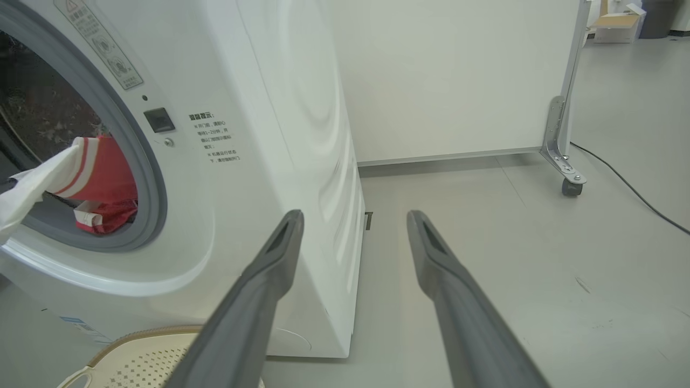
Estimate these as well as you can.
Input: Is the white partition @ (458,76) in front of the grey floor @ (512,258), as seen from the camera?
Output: no
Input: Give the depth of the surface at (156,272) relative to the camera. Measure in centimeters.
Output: 34.5
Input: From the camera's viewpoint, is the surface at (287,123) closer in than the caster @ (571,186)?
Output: yes
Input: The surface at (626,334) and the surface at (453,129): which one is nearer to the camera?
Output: surface at (626,334)
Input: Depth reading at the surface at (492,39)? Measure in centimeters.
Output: 59.0
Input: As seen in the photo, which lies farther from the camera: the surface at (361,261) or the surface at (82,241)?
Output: surface at (361,261)
